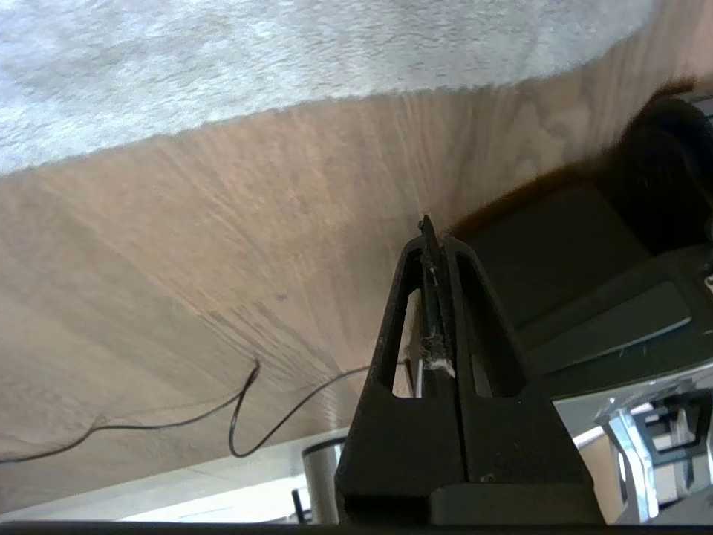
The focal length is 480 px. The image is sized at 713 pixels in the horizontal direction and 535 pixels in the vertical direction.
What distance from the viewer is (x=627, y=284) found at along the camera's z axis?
1.034 feet

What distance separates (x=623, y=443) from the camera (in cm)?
52.3

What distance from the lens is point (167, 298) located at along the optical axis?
510 millimetres

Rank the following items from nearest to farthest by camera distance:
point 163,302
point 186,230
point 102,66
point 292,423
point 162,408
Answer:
point 102,66
point 186,230
point 163,302
point 162,408
point 292,423

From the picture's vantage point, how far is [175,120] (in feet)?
1.092

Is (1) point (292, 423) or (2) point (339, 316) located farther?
(1) point (292, 423)

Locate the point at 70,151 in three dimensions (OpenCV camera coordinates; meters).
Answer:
(-0.194, -0.078, 0.337)

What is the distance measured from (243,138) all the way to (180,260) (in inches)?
6.24

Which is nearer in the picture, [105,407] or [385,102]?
[385,102]

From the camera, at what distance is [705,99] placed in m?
0.365

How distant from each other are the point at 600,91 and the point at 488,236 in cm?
16.4

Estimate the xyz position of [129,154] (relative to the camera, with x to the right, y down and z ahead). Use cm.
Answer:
(-16.0, -8.0, 34.8)

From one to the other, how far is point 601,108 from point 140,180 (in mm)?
397

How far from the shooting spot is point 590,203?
1.374 feet

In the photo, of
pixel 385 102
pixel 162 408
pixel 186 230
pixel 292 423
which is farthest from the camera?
pixel 292 423

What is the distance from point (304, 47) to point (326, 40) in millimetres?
15

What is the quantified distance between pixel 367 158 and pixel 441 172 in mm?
81

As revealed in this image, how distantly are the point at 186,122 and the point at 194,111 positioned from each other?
1.2 centimetres

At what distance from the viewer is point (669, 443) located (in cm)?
52.7

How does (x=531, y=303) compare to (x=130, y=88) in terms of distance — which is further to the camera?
(x=531, y=303)

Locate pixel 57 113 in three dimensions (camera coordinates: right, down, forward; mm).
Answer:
(-186, -96, 310)

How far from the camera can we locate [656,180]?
40.7cm

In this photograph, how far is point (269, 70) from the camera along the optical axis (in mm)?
314
